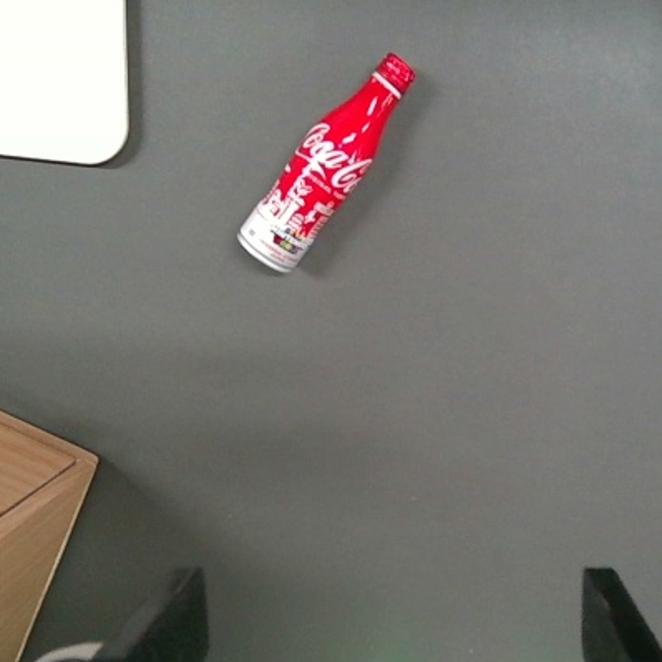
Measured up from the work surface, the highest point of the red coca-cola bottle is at 51 mm.
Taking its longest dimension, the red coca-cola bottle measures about 184 mm.
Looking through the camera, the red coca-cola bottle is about 478 mm away.
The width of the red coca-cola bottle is 49 mm.
